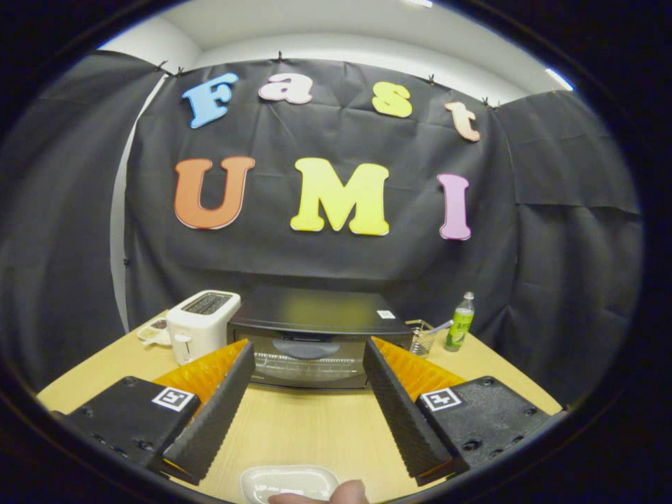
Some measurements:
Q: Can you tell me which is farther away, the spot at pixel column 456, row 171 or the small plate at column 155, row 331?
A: It's the spot at pixel column 456, row 171.
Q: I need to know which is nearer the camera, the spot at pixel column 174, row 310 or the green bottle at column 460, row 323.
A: Looks like the spot at pixel column 174, row 310.
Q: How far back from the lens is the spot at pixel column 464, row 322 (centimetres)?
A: 52.4 cm or so.
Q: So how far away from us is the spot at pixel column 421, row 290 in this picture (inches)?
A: Somewhere near 31.2 in.
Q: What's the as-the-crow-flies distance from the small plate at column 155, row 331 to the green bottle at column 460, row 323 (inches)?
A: Somewhere around 33.0 in.
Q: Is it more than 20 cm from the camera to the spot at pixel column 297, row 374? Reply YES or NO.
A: YES
